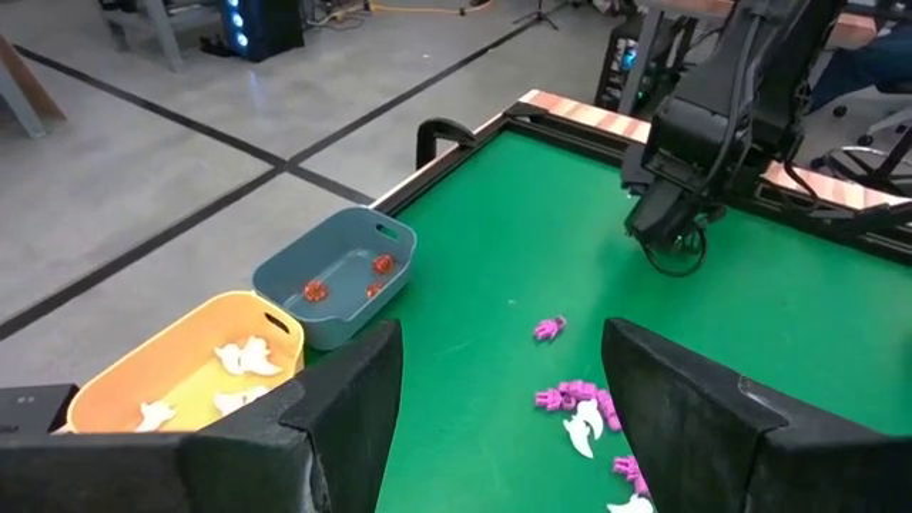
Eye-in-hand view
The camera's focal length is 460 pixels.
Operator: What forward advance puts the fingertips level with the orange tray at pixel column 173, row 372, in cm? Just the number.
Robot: 22.2
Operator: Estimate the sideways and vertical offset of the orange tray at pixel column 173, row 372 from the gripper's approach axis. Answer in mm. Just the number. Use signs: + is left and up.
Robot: (246, -159)
